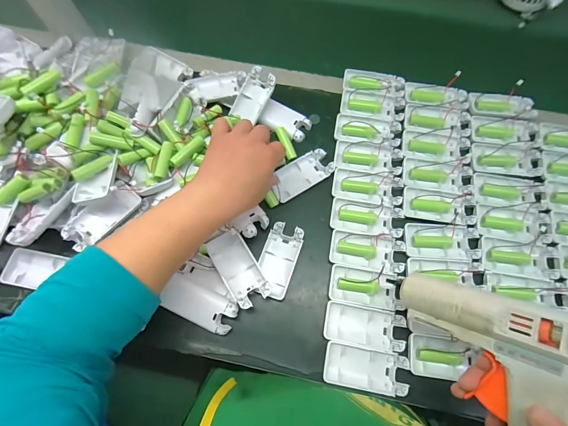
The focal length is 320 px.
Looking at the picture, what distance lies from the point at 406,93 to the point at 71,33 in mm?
532

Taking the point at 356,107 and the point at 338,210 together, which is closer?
the point at 338,210

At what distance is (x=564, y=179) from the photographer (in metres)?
0.447

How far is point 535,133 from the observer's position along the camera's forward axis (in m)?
0.471

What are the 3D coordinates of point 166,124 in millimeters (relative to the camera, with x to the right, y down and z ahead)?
(-149, -113, 407)

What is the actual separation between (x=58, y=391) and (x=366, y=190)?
38.4 centimetres

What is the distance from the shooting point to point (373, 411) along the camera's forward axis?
0.284 m

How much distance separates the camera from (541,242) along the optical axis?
0.420m

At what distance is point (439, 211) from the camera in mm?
433

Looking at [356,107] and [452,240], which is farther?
[356,107]

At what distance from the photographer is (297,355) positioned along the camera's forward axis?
0.380m

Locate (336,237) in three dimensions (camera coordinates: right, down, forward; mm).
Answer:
(68, 32, 419)

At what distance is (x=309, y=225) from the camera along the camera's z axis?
43.4 cm

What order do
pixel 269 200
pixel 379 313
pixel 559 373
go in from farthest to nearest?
pixel 269 200
pixel 379 313
pixel 559 373

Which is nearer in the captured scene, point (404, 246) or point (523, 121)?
point (404, 246)

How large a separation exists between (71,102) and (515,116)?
609mm

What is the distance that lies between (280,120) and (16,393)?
401 mm

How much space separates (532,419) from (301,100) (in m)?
0.453

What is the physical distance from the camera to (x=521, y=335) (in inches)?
10.34

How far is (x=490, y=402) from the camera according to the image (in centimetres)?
28.4

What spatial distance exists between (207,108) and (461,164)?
0.371m

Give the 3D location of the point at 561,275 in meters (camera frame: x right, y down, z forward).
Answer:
(0.350, 0.079, 0.403)

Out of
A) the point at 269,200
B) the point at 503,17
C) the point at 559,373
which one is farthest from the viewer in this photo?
the point at 503,17
